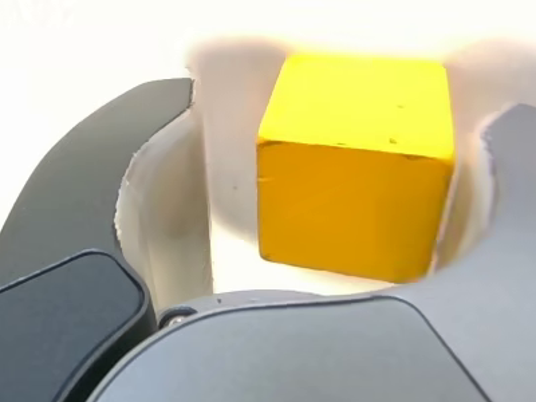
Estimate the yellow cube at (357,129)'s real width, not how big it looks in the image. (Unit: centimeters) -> 3.9 cm or so.
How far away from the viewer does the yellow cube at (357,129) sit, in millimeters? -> About 111 mm from the camera.
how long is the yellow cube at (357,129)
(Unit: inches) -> It measures roughly 2.1 in.
